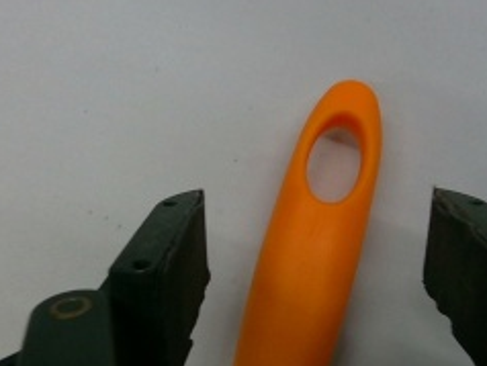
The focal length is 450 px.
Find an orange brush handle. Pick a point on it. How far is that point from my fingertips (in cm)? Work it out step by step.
Where the fingertips would meet: at (314, 217), depth: about 11.2 cm
Orange brush handle: at (314, 236), depth: about 11.1 cm
Forward = object depth - fingertip depth = 11.1 - 11.2 = -0.1 cm
Right of the fingertips: about 0.0 cm
Down from the fingertips: about 0.4 cm
Straight-line distance = sqrt(forward^2 + right^2 + down^2) = sqrt((-0.1)^2 + 0.0^2 + 0.4^2) = 0.4 cm
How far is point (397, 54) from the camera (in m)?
0.140
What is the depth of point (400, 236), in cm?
12.6
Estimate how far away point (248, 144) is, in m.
0.134
